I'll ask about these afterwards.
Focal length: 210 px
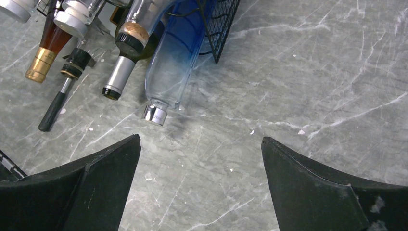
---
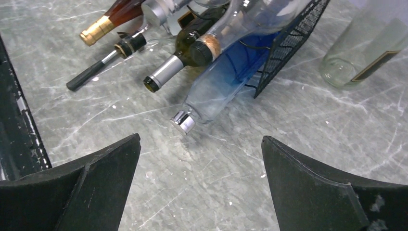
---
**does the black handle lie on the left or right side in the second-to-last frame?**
Left

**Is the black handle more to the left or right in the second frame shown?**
Left

